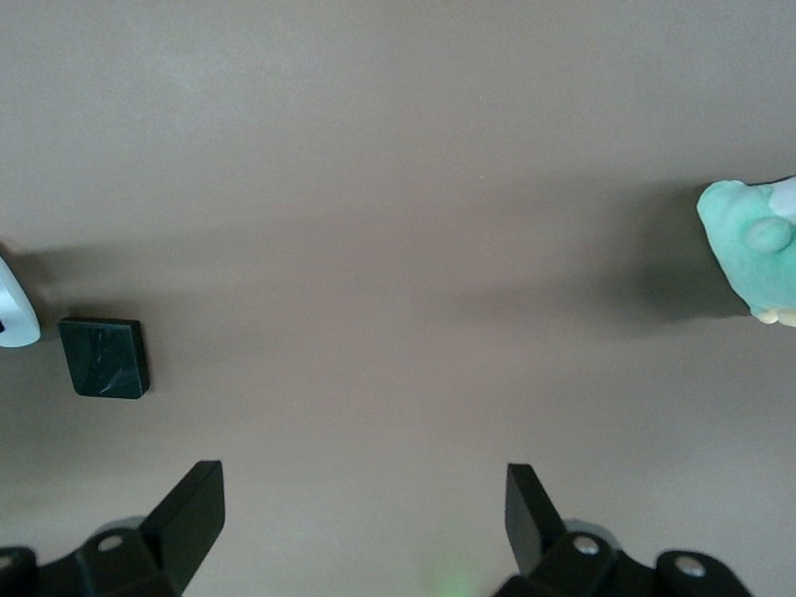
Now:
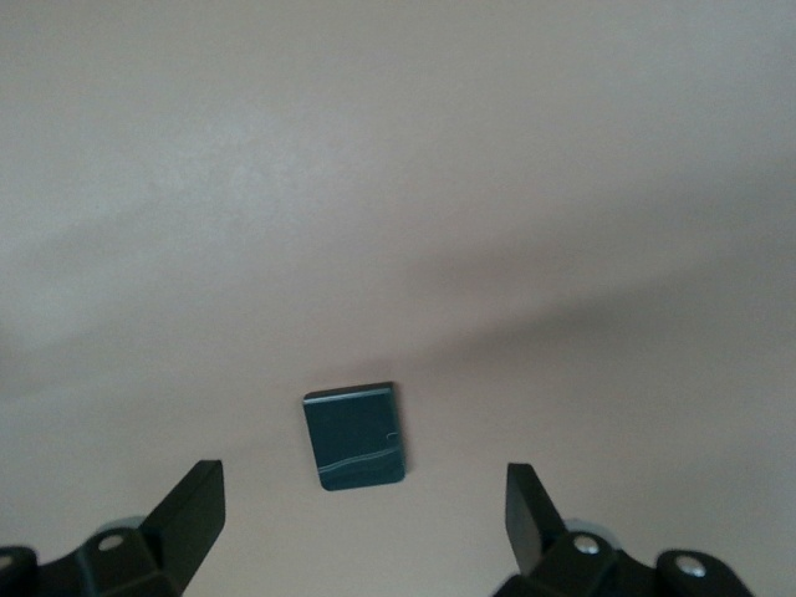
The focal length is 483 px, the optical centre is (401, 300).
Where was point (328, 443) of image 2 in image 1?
[81, 360]
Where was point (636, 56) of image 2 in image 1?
[351, 94]
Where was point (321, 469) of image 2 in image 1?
[75, 379]
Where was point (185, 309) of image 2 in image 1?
out of view
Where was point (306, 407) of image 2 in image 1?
[62, 327]
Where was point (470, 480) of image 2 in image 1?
[202, 407]
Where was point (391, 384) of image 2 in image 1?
[135, 322]
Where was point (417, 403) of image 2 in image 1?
[159, 341]
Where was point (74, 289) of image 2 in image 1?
out of view
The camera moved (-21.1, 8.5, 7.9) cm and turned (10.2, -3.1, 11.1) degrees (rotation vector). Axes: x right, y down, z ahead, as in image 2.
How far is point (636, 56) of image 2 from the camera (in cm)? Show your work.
Same point in image 1: (351, 94)
Lens distortion: small
With the camera's turn undone = (351, 94) rotated by (-10.2, 3.1, -11.1) degrees = (351, 200)
Shift in x = 351 − 636 = -285 px
Pixels from centre = 351 − 401 = -50 px
Depth = (focal length × move right − pixels from centre × move ahead) / shift = (483 × (-21.1) − (-50) × 7.9) / (-285) = (-10191.3 − (-395)) / (-285) = -9796.3 / (-285) = 34.4 cm
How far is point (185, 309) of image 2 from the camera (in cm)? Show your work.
Same point in image 1: out of view, so can't triangulate
Depth ≈ 38.8 cm
